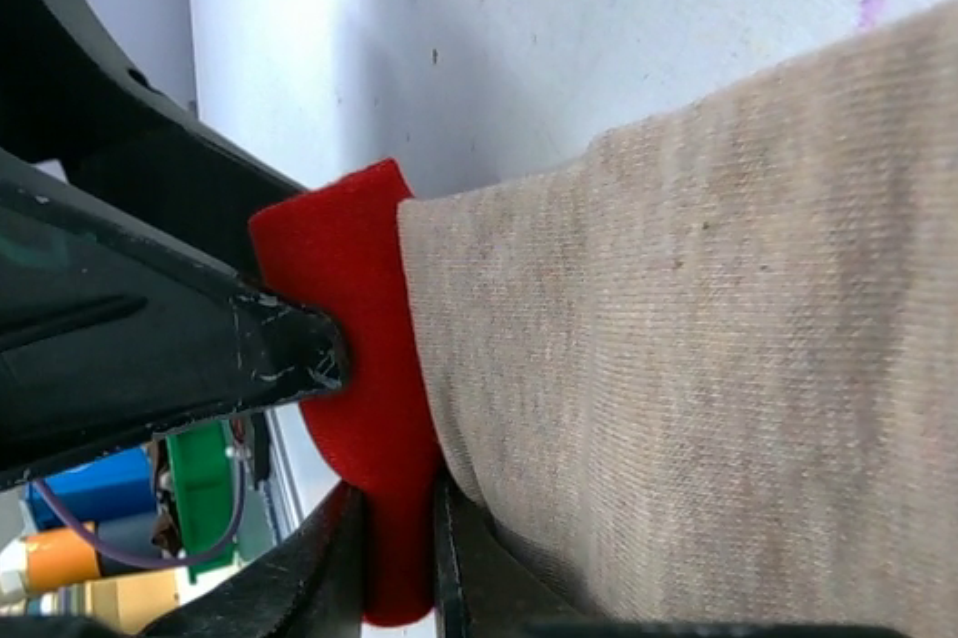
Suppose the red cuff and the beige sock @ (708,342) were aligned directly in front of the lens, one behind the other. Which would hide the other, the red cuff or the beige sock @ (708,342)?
the beige sock
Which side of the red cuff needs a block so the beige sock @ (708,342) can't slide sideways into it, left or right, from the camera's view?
right
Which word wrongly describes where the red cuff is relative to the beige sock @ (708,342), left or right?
right
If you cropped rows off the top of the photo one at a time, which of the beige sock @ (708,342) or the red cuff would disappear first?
the red cuff
